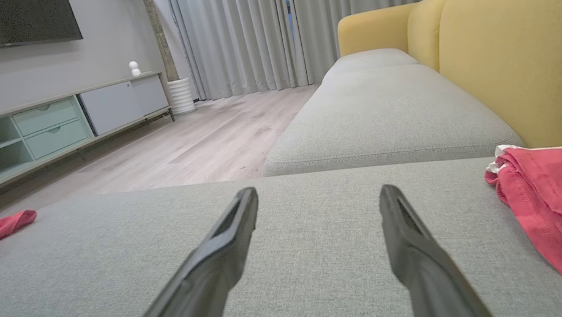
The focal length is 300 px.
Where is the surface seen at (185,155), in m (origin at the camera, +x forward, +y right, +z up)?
(2.007, -0.605, 0.017)

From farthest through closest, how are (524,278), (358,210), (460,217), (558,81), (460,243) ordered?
(558,81) → (358,210) → (460,217) → (460,243) → (524,278)

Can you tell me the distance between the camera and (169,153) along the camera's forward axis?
2135mm

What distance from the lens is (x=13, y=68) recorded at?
7.191 ft

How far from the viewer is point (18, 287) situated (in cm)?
34.7

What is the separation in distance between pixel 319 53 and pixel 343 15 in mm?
482

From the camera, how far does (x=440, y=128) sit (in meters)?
0.59

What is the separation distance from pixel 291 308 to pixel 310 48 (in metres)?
3.64

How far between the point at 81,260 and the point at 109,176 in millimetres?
1770

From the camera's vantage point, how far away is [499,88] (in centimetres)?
68.2

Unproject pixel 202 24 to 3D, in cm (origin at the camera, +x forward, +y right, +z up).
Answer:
(379.5, -92.3, 160.4)

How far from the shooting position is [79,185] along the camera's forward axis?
1.91m

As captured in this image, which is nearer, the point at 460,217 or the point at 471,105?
the point at 460,217

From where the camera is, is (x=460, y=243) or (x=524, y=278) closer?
(x=524, y=278)

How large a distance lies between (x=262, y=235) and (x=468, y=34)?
1007mm

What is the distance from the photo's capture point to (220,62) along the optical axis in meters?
3.91

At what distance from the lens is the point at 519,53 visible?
22.82 inches

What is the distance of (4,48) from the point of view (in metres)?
2.10

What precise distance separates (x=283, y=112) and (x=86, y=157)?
1.60m

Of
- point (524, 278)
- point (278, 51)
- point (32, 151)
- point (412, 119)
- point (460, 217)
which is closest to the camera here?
point (524, 278)

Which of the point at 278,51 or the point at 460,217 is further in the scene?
the point at 278,51

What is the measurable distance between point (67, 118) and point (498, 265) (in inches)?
99.19

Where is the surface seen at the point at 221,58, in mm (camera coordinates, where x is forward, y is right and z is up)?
(3894, -720, 1233)
